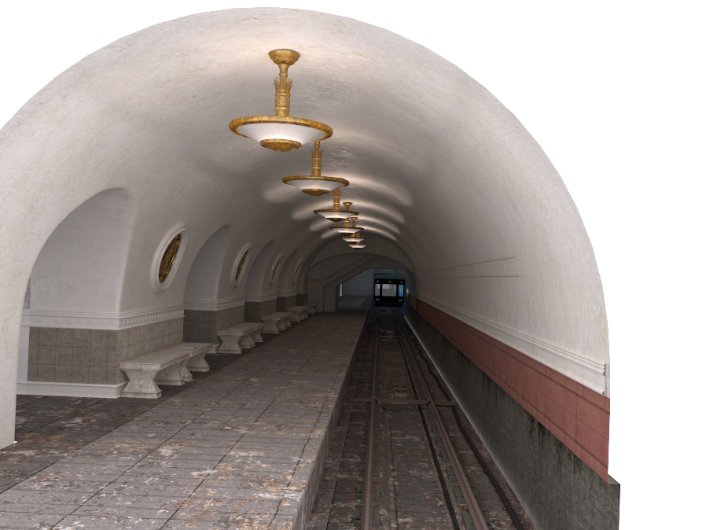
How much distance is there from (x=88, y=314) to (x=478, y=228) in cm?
582

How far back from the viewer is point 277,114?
6771 millimetres

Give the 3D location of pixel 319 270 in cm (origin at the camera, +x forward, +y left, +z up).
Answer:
(3549, 170, -26)

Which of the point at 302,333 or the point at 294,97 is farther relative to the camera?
the point at 302,333

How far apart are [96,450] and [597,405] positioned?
4.89 meters

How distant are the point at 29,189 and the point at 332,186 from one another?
4.60 m

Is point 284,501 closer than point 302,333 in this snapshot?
Yes

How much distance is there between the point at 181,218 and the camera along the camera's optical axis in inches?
453

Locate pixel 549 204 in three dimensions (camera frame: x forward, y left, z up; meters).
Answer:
(6.22, -1.76, 0.54)

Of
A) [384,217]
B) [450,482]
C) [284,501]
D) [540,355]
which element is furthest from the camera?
[384,217]

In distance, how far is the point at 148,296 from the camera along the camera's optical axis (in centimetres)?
1126

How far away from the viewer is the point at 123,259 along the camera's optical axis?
9972mm

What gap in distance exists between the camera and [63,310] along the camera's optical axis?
10.1 m

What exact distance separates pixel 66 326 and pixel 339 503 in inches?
183

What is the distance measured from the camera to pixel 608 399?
18.2 feet

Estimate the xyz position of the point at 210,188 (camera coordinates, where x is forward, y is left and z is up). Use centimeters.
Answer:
(1159, 236, 127)

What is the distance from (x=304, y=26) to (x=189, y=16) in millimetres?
975

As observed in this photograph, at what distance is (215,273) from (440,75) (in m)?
10.9

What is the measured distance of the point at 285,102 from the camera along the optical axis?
677 cm

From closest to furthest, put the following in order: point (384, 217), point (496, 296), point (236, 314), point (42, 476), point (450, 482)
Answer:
point (42, 476) → point (450, 482) → point (496, 296) → point (236, 314) → point (384, 217)

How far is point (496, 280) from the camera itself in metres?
10.5

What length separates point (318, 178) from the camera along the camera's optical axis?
32.7 feet
